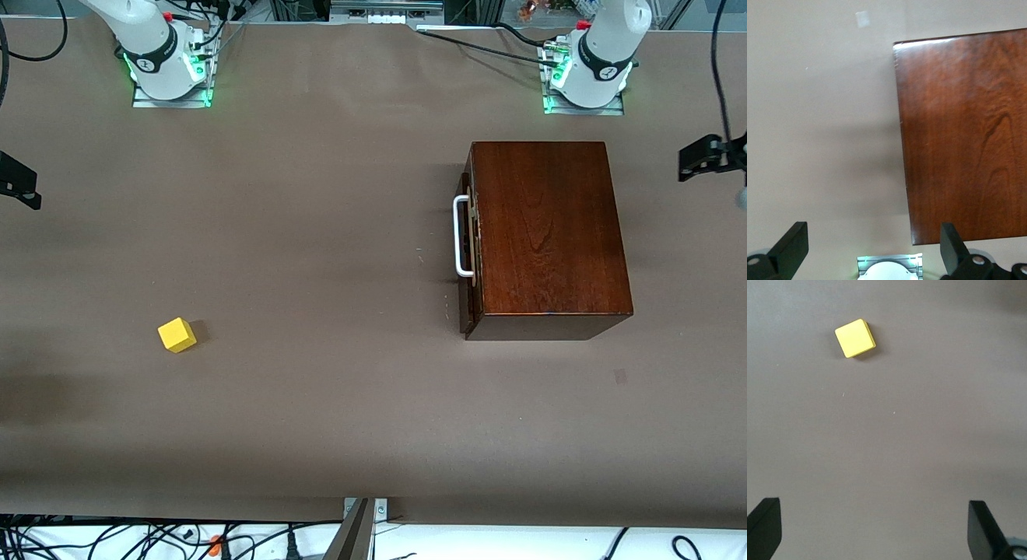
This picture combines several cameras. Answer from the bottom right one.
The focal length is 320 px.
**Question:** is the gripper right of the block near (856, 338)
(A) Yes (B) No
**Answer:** A

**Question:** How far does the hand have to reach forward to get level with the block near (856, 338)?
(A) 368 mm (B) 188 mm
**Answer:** A

